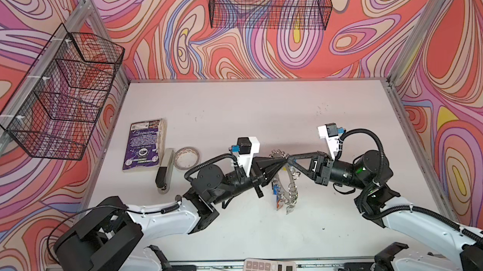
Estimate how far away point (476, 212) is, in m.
0.83
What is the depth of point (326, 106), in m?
1.15
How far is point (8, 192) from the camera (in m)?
0.65
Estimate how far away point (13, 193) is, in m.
0.67
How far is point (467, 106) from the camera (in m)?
0.85
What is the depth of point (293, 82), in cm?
128.8
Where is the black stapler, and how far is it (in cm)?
(162, 179), 86.5 cm
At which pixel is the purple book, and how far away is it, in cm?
(144, 150), 97.5 cm
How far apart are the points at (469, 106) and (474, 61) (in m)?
0.14
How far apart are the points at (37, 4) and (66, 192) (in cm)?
55.2
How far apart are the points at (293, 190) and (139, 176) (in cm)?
53.4
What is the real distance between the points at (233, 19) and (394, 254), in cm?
88.4
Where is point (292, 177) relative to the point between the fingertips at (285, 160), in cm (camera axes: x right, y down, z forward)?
1.7, 3.9, -1.7
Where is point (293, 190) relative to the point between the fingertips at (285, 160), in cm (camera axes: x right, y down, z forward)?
1.9, 7.6, -0.8
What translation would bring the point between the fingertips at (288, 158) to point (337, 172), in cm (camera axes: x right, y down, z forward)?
11.3, 2.8, -4.0
